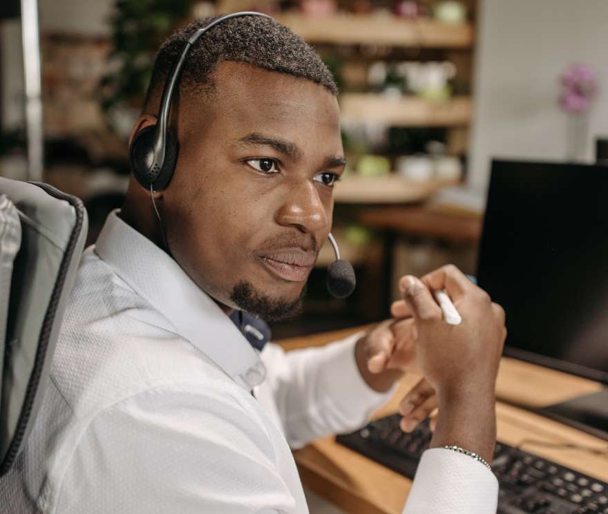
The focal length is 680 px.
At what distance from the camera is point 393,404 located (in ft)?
4.09

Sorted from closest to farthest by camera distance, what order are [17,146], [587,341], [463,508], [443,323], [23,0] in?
1. [463,508]
2. [443,323]
3. [587,341]
4. [23,0]
5. [17,146]

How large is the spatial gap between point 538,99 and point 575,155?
0.40 metres

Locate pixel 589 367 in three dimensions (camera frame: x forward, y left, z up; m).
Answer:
(1.13, -0.48, -0.19)

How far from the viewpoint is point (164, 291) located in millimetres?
794

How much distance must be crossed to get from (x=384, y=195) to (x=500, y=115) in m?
0.80

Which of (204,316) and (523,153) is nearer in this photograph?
(204,316)

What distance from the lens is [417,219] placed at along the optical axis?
326 centimetres

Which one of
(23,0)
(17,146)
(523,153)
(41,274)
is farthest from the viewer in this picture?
(17,146)

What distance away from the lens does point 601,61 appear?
3.35 metres

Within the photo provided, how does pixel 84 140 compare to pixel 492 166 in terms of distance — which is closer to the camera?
pixel 492 166

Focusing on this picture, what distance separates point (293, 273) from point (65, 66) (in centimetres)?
576

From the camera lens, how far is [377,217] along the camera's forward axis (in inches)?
135

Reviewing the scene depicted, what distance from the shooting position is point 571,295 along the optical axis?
1136 mm

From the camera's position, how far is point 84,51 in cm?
601

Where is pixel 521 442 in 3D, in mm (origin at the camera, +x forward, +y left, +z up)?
(1077, -347, -295)

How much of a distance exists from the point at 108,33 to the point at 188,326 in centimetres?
588

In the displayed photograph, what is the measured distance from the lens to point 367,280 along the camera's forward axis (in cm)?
403

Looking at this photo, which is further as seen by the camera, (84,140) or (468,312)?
(84,140)

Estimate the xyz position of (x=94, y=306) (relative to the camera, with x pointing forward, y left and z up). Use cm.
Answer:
(74, 23, -5)

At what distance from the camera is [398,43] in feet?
12.6

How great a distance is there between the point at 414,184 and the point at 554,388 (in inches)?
103

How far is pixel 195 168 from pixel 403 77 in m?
3.23
